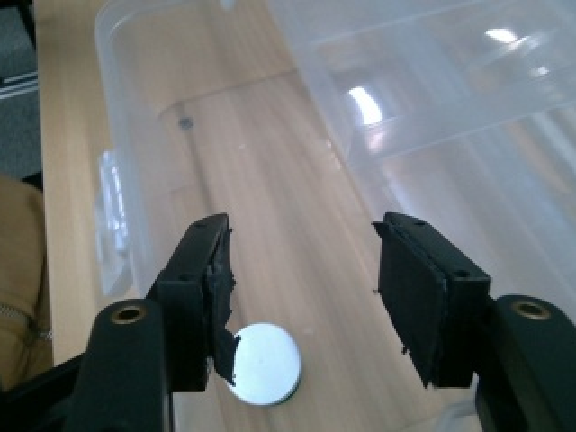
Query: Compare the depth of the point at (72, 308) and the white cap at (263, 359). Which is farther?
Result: point at (72, 308)
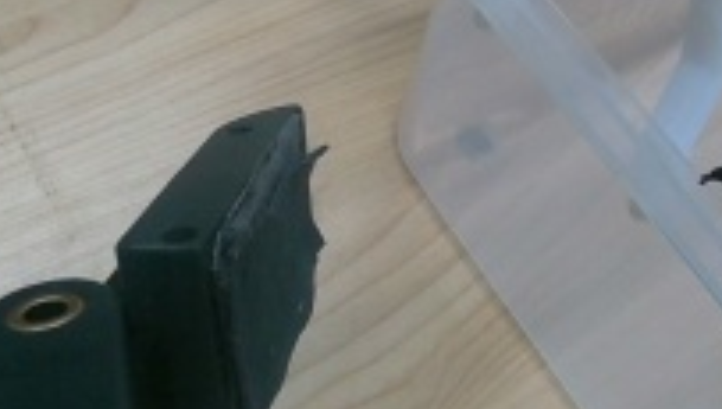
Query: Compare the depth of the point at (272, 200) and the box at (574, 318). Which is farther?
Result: box at (574, 318)
